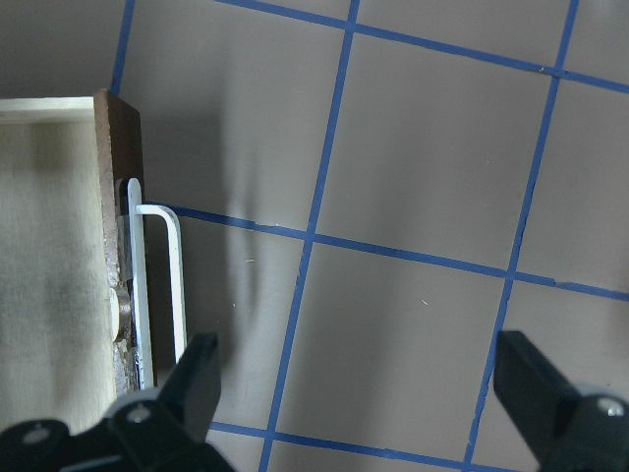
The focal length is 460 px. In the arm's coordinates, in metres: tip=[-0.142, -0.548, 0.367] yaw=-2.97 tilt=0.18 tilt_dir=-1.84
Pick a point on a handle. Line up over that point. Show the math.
Handle: at (134, 191)
Where the gripper would land: (316, 255)
Offset right in the picture ≈ -0.144 m
Offset up in the picture ≈ 0.066 m
Picture right, in the arm's axes = (cos(yaw), sin(yaw)) = (cos(-2.97), sin(-2.97)) = (-0.985, -0.171)
Picture up, in the arm's axes = (-sin(yaw), cos(yaw)) = (0.171, -0.985)
Move = offset right · picture right + offset up · picture up = -0.144 · (-0.985, -0.171) + 0.066 · (0.171, -0.985) = (0.153, -0.040) m
Target = tip + move = (-0.142, -0.548) + (0.153, -0.040) = (0.011, -0.588) m
Length of the move = √(0.153² + (-0.040)²) = 0.158 m
Lined up to begin with (within 0.02 m)? 0.158 ≥ 0.02, so no
